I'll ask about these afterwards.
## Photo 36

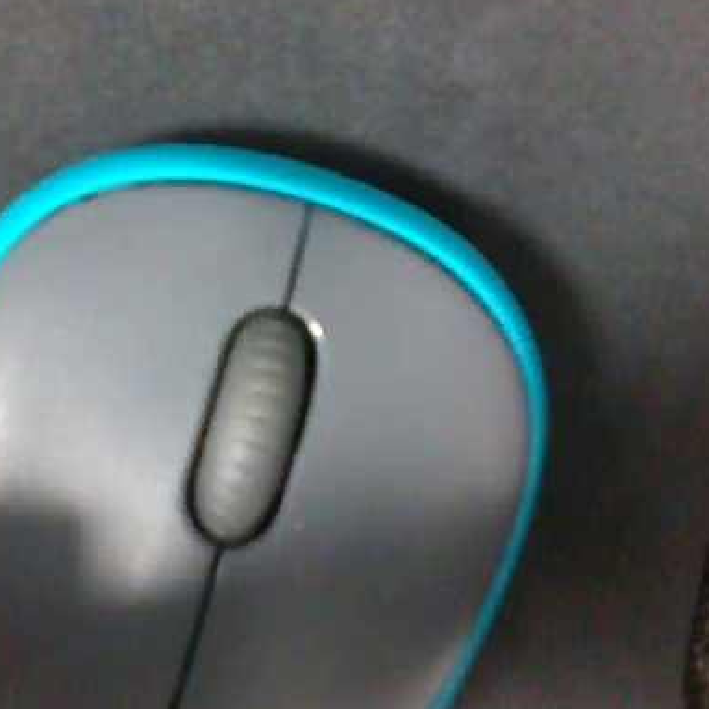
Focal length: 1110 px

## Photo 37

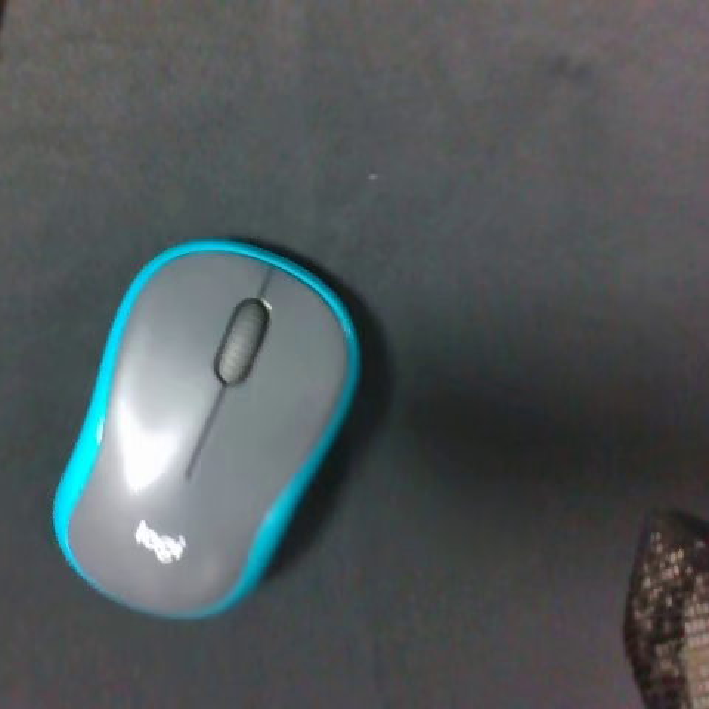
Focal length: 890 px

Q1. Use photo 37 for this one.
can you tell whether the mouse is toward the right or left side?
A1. left

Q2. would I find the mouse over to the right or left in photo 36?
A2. left

